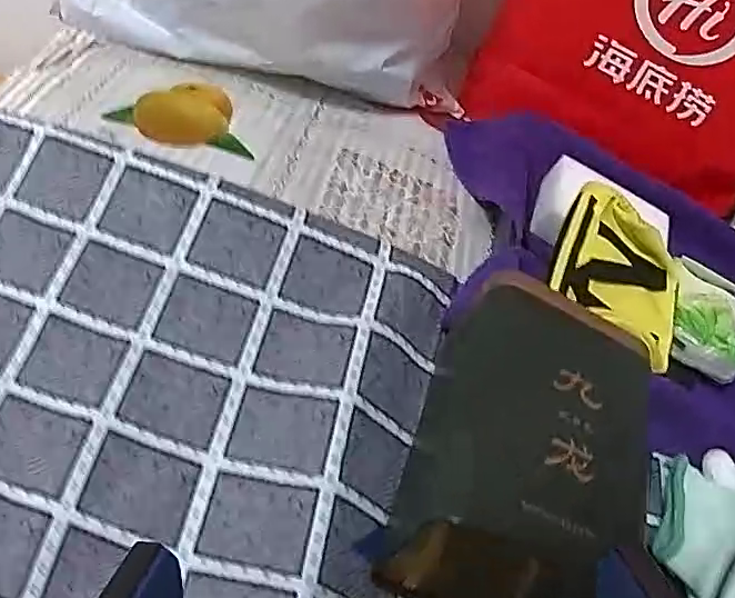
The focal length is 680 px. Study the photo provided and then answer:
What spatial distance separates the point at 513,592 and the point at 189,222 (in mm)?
201

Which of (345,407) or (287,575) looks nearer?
(287,575)

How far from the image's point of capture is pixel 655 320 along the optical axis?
33.3 cm

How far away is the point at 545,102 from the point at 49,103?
327mm

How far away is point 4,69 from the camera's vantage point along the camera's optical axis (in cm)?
63.2

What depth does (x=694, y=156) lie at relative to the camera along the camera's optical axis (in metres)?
0.454

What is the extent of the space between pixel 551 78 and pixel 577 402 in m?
0.297

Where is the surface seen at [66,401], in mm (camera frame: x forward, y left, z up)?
(231, 111, -35)

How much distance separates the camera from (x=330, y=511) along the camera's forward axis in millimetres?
229

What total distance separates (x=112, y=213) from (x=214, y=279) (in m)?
0.056

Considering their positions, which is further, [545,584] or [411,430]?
[411,430]

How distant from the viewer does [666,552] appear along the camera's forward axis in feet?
0.842

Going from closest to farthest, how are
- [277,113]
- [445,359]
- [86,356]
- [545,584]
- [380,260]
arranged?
1. [545,584]
2. [86,356]
3. [445,359]
4. [380,260]
5. [277,113]

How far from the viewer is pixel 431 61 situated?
44.6 centimetres

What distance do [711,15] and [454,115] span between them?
0.197m

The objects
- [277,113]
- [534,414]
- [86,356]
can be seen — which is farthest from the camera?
[277,113]

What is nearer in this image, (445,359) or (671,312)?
(445,359)

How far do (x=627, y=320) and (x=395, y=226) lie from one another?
13.4 cm

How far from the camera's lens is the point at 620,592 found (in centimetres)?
9.5

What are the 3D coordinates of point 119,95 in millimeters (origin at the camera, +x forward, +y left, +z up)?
(365, 142, 120)

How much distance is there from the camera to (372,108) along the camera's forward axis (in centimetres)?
44.7

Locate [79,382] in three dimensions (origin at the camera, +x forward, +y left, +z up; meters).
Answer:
(0.238, 0.108, -0.029)

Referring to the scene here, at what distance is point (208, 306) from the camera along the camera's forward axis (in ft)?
0.911
